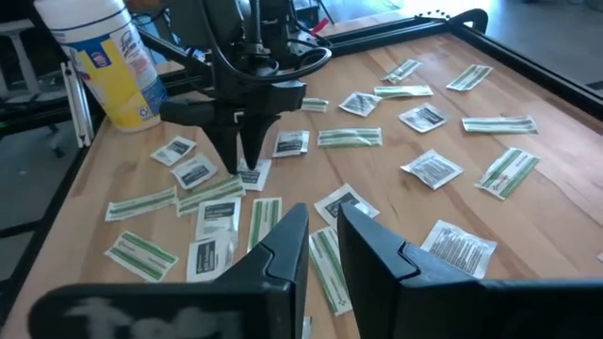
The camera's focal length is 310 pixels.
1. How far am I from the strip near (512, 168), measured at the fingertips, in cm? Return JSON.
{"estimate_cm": 34.3}
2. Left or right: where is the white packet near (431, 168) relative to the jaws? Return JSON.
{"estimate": "right"}
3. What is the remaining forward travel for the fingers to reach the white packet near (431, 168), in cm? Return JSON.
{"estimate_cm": 25.4}
